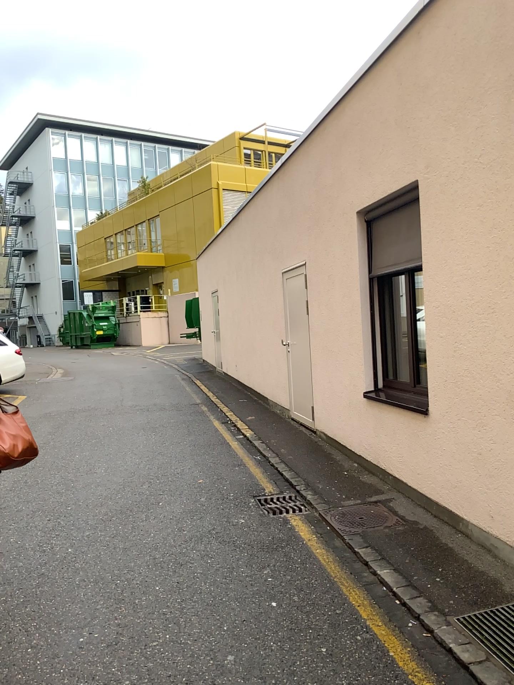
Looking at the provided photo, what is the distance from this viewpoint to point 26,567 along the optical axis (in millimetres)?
3633

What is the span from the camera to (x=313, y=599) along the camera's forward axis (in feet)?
10.4

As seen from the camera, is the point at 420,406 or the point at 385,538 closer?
the point at 385,538

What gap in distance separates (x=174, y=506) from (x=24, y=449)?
5.95ft

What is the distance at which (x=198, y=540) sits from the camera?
403 cm

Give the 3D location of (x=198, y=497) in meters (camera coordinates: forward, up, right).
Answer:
(4.99, -1.43, -0.51)

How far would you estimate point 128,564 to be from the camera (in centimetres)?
362

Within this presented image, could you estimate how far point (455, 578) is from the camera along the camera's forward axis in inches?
130

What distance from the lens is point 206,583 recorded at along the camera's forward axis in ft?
11.1

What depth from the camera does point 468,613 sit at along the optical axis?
293cm

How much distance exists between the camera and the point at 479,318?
3525mm

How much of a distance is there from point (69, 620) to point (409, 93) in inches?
161

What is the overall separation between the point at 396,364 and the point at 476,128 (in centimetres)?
210

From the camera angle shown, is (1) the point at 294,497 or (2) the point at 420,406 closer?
(2) the point at 420,406

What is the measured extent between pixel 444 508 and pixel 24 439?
115 inches

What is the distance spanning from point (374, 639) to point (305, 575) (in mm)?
732

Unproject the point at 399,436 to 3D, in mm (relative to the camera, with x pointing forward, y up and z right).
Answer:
(4738, -843, 1191)

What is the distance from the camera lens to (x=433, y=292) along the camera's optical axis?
4035mm

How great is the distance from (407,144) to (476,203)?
1.06 metres

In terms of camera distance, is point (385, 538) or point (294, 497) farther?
point (294, 497)

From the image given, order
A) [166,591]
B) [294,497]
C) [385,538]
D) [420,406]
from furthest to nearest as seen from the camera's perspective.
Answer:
1. [294,497]
2. [420,406]
3. [385,538]
4. [166,591]

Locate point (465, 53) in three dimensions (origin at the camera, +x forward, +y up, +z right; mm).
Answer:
(3477, 1721, 1283)

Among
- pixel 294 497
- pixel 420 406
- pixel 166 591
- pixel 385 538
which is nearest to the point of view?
pixel 166 591
